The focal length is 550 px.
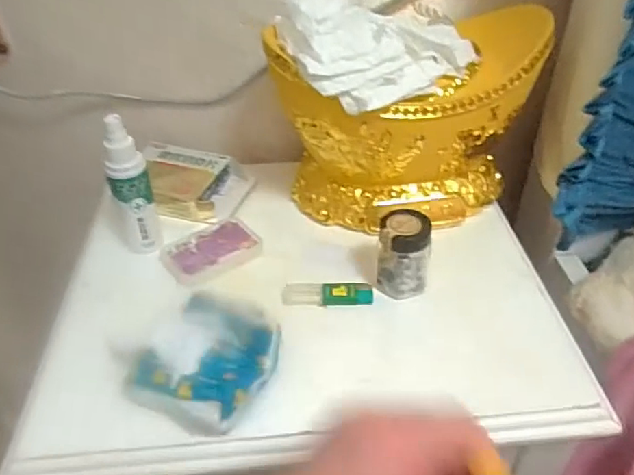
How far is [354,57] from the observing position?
0.50 meters

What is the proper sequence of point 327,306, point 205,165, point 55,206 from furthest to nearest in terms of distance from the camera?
point 55,206 → point 205,165 → point 327,306

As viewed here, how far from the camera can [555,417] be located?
426mm

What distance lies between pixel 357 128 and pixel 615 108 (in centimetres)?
24.1

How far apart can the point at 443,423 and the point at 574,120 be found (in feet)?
1.40

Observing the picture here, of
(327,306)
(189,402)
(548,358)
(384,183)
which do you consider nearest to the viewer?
(189,402)

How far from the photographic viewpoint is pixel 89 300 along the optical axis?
527mm

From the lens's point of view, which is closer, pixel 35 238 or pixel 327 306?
pixel 327 306

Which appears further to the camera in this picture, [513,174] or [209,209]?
[513,174]

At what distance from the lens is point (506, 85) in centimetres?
51.5

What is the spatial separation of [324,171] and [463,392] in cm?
27.1

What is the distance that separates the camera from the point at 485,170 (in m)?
0.61

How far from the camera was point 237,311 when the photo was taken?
0.45 meters

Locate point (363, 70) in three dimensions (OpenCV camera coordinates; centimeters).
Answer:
(4.1, -14.7, 48.4)

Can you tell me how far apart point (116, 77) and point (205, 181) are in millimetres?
175

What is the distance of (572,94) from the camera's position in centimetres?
55.7

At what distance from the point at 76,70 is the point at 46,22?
57 millimetres

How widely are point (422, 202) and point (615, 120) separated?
197 mm

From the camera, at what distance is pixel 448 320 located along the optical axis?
0.50m

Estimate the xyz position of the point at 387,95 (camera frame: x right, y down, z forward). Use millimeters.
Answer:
(62, -126, 488)

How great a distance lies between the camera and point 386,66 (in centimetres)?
48.9

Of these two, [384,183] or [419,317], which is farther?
[384,183]

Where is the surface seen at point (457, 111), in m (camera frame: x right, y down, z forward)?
(0.130, -0.117, 0.512)
